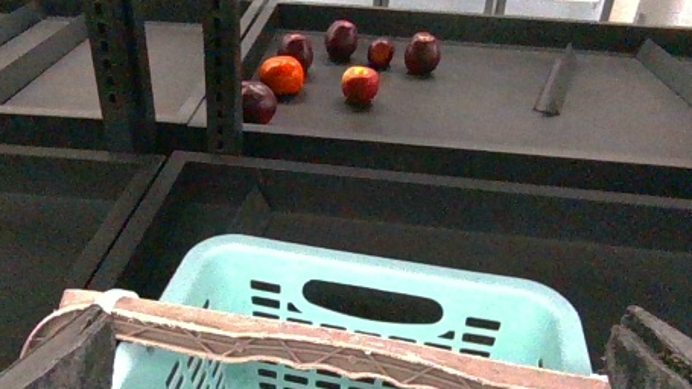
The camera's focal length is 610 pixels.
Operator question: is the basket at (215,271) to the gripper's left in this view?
Yes.
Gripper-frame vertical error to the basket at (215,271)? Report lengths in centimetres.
down 20.7
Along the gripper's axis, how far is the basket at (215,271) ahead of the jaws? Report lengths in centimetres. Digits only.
28.8
